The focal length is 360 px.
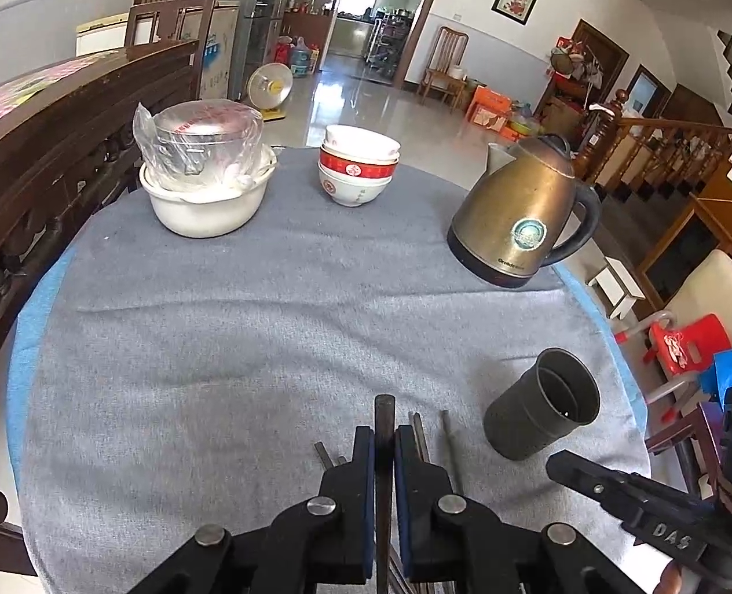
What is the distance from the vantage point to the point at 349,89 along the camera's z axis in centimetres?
339.0

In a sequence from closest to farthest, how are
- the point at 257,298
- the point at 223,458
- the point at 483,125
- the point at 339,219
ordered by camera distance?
the point at 223,458 → the point at 257,298 → the point at 339,219 → the point at 483,125

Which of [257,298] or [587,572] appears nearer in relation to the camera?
[587,572]

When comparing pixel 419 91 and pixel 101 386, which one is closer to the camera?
pixel 101 386

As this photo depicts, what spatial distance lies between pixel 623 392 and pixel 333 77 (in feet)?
14.347

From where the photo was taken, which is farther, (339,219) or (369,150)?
(339,219)

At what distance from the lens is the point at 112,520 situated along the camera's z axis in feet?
0.619

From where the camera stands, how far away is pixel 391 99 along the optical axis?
3.464 m

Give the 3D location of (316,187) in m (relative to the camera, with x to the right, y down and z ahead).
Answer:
(-0.083, -0.185, 0.575)

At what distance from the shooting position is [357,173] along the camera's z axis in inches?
19.00

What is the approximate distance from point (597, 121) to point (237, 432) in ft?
11.394

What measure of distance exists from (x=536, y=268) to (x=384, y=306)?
26.0 cm

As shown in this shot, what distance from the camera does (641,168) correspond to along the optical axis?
2.429 metres

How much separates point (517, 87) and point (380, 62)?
5.941ft

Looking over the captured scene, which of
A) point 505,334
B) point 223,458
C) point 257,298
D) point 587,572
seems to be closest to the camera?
point 587,572

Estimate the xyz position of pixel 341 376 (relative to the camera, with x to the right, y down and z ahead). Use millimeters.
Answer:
(-24, 77, 343)

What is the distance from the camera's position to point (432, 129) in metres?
3.045

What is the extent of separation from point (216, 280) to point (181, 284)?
0.043m

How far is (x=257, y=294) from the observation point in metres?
0.389

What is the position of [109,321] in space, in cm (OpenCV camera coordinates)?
(-27.9, 1.7, 31.3)

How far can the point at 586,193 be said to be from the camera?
44.4cm

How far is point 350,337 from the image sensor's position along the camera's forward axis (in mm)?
375

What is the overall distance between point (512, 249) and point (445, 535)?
46.1 centimetres
